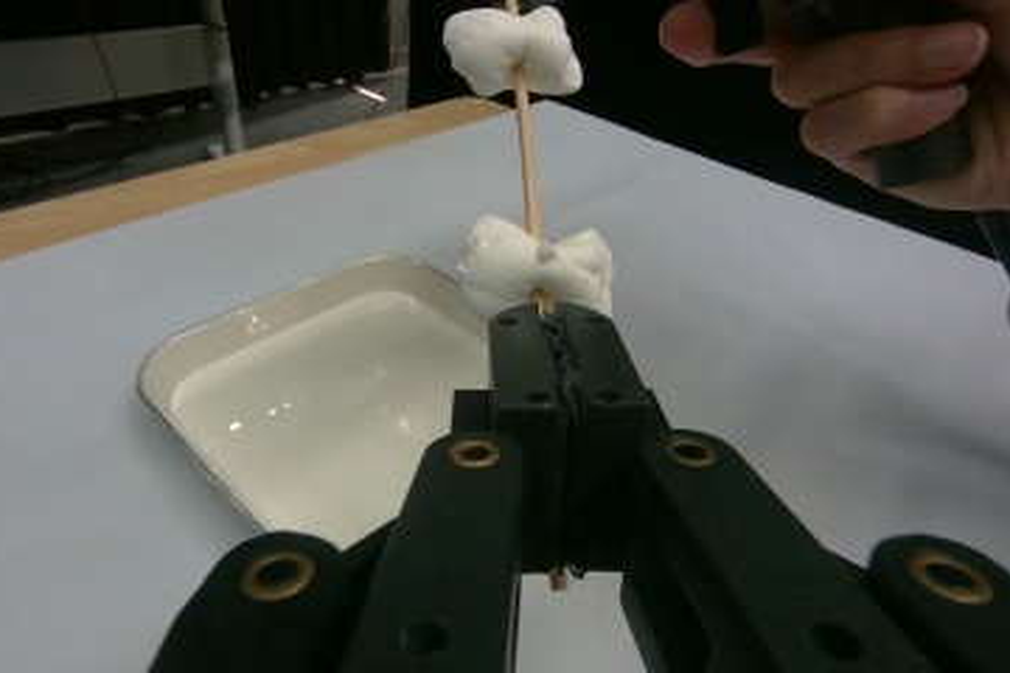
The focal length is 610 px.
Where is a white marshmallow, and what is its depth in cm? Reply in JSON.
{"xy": [495, 40], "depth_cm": 16.2}
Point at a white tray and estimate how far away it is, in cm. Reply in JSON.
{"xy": [301, 391], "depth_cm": 26.7}
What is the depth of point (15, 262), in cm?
32.1
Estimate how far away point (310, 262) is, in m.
0.35
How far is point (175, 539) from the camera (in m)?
0.21
